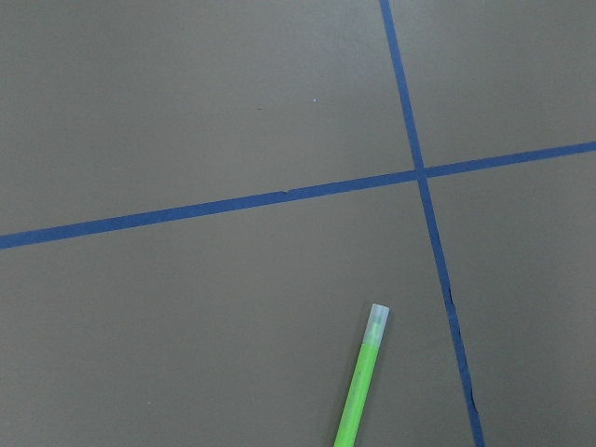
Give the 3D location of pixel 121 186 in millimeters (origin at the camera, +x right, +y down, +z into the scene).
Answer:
(-143, -31, 350)

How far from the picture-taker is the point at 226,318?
359 mm

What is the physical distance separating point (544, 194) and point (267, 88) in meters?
0.303

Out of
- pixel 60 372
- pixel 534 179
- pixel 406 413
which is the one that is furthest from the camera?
pixel 534 179

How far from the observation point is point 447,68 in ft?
1.435

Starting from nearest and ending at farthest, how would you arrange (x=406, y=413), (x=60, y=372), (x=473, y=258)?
(x=60, y=372) < (x=406, y=413) < (x=473, y=258)

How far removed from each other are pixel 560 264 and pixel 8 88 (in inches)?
20.82

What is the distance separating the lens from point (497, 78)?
0.451 m

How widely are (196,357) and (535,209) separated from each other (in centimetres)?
36.1

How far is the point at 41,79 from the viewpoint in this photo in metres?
0.345

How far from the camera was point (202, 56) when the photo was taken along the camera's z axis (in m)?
0.378

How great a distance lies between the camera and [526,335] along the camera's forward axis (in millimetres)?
424

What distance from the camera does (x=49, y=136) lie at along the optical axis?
0.342 m

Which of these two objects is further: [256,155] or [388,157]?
[388,157]

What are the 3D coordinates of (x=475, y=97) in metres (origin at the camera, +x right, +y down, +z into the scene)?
(0.181, -0.131, 0.442)

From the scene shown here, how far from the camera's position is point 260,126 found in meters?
0.384

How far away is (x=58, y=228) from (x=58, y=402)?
13.1 centimetres

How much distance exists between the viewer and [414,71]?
0.428 m

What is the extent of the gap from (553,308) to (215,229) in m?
0.345

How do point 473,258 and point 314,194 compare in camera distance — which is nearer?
point 314,194

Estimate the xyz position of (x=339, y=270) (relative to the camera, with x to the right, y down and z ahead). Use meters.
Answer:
(0.037, 0.040, 0.386)

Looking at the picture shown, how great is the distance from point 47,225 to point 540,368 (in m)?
0.464

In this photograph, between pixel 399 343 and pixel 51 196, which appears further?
pixel 399 343
